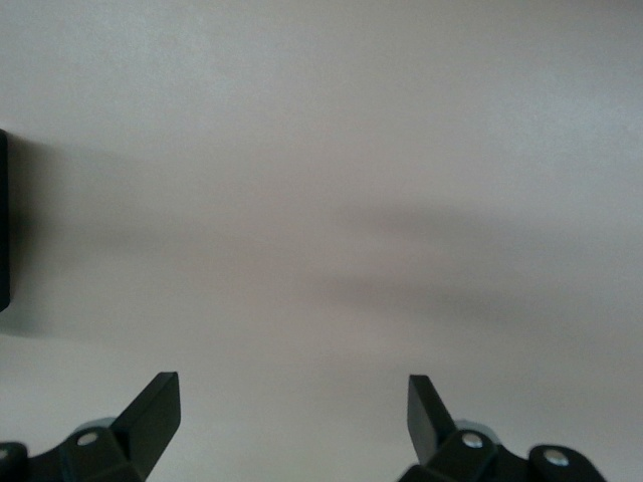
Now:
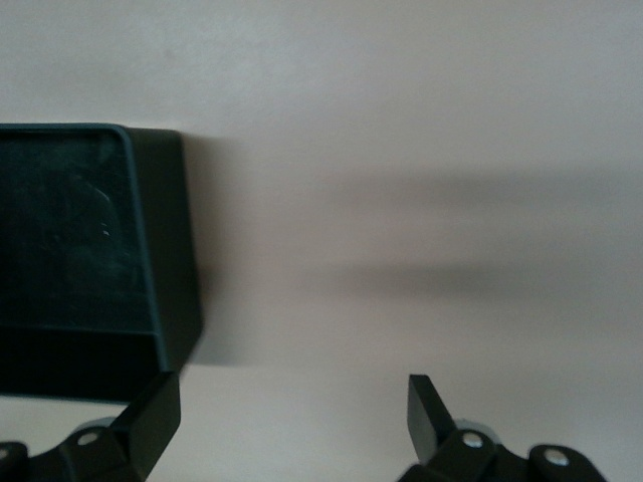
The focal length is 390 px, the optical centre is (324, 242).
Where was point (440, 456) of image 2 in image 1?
on the gripper
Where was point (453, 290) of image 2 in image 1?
[225, 290]
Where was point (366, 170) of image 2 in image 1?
[158, 183]
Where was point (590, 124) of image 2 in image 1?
[328, 177]
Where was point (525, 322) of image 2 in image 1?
[281, 324]
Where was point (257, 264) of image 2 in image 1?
[65, 246]
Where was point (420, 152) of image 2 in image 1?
[201, 176]
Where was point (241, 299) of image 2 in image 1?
[49, 274]
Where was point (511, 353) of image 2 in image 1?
[270, 348]
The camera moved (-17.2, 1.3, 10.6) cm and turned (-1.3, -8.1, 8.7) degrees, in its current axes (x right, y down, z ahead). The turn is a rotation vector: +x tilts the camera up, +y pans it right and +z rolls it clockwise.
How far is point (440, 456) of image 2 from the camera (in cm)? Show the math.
Same point in image 1: it moves with the camera, so can't triangulate
Depth by eye ≈ 9.9 cm
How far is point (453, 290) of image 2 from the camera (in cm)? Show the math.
Same point in image 1: (225, 290)
Lens distortion: small
Without the rotation = (225, 290) rotated by (1.3, 8.1, -8.7) degrees = (289, 290)
Shift in x = 289 - 453 = -164 px
Pixels from centre = 289 - 324 = -35 px
Depth = (focal length × move right - pixels from centre × move ahead) / shift = (390 × (-17.2) - (-35) × 10.6) / (-164) = (-6708 - (-371)) / (-164) = -6337 / (-164) = 38.6 cm
